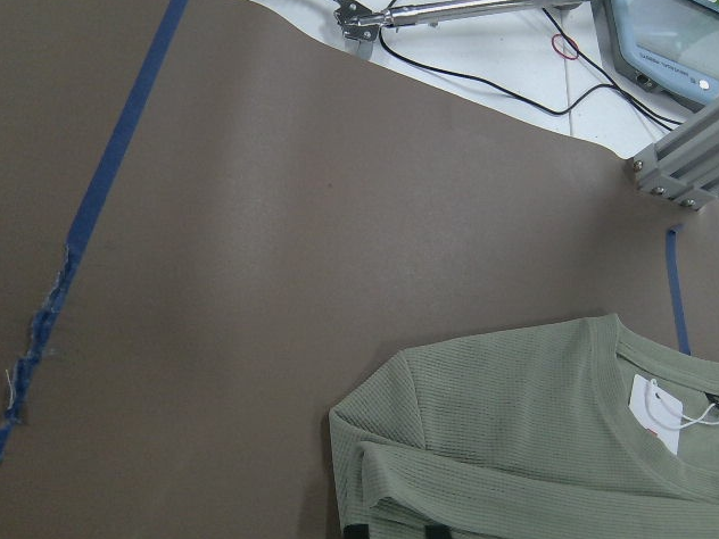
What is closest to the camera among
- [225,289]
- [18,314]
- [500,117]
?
[18,314]

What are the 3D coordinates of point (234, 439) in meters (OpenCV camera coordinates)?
(-0.059, 0.080, 0.249)

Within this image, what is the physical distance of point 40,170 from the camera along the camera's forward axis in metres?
0.27

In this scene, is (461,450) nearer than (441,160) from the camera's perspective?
Yes

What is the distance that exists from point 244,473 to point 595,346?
0.23 m

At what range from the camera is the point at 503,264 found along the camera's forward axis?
0.35m

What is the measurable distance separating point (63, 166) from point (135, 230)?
5.0 cm

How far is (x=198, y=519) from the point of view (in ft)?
0.76

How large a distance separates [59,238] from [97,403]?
8.4cm

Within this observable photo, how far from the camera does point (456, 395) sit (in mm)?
300

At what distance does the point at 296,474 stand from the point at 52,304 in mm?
140

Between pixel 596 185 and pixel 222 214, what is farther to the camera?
pixel 596 185

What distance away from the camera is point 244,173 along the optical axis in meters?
0.31

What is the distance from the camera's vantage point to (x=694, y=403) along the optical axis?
1.183 ft

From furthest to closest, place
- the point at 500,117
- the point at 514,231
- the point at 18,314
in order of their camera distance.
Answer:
the point at 500,117, the point at 514,231, the point at 18,314

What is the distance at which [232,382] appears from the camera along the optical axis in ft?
0.85

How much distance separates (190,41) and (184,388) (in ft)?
0.72

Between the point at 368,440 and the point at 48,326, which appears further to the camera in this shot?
the point at 368,440

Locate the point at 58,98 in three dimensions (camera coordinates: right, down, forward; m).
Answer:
(-0.165, -0.094, 0.290)

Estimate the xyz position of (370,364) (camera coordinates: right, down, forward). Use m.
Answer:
(0.006, 0.052, 0.289)

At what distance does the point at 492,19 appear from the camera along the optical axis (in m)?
0.65

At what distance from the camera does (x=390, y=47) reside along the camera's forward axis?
0.56 meters

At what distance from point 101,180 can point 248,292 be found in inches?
3.82
